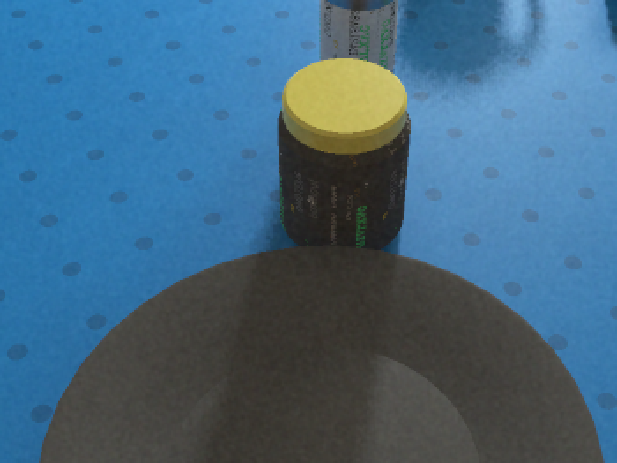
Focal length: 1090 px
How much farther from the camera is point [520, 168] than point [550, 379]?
Taking point [550, 379] as the reference, point [520, 168] is farther away by 13.3 cm.
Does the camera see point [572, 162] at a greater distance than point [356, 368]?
Yes.
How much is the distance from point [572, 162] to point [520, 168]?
The actual distance between point [572, 162] and point [520, 168] is close to 3.4 cm.
